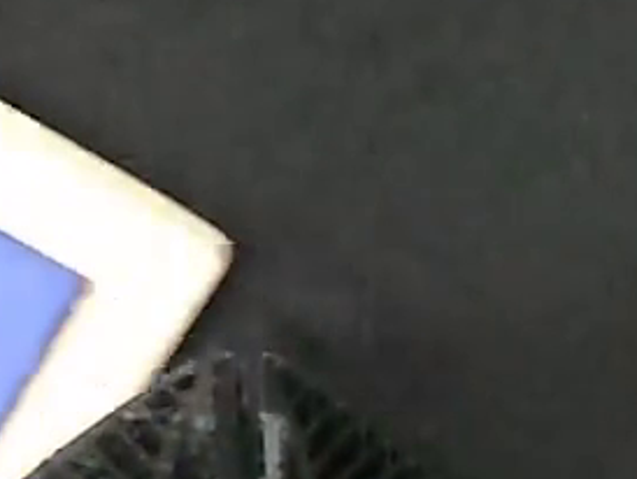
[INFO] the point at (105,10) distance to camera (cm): 11.8
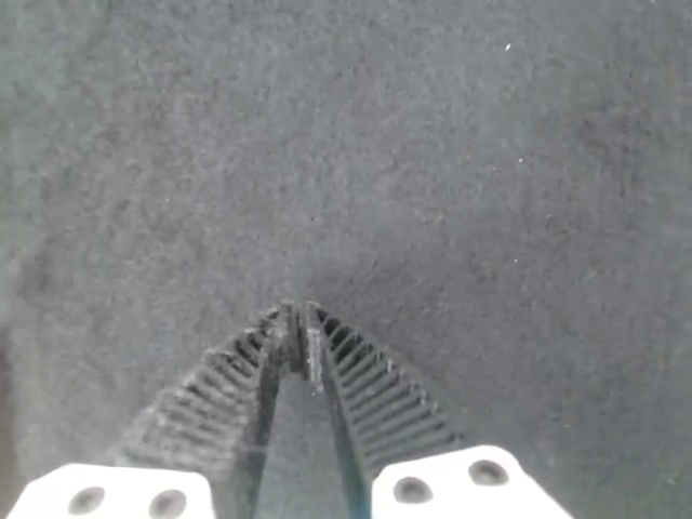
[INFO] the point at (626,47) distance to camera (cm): 13.7
